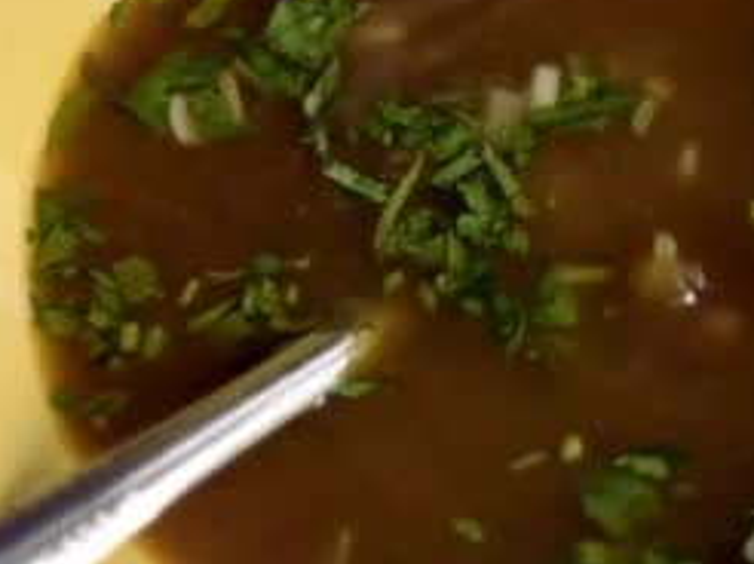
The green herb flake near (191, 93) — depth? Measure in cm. Looks like 36.9 cm.
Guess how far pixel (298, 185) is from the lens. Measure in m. About 0.363 m.
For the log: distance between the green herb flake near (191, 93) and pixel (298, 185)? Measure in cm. My estimate is 1.6 cm.
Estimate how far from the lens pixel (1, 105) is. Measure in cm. Looks like 36.2 cm.
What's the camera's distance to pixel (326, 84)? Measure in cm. That's 36.7 cm.
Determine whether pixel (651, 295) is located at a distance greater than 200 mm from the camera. Yep.
